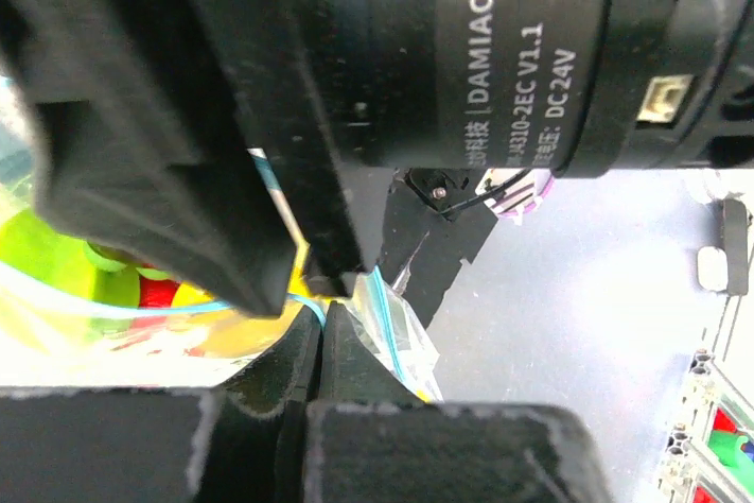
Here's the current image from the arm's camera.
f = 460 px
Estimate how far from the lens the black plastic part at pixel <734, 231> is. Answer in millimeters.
I'd estimate 684 mm.

